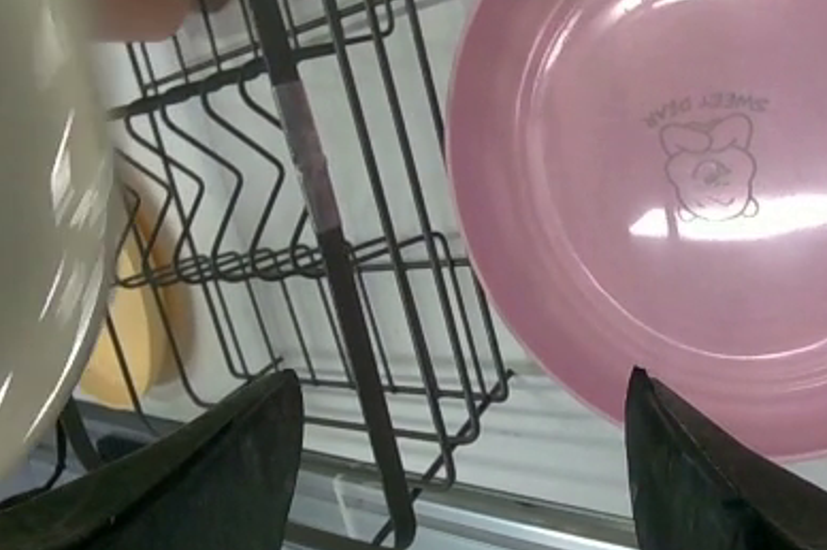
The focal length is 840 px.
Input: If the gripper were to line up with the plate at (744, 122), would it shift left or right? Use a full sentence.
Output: Compared with the jaws, the plate at (744, 122) is off to the right.
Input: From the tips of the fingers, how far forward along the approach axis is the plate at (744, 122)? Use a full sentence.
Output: For the fingertips to be even with the plate at (744, 122), the arm must advance 13.8 centimeters.
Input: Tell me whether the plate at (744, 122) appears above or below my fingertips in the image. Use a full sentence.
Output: In the image, the plate at (744, 122) is above the fingertips.
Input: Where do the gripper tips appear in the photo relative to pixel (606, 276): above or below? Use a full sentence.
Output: The gripper tips appear below pixel (606, 276) in the photo.
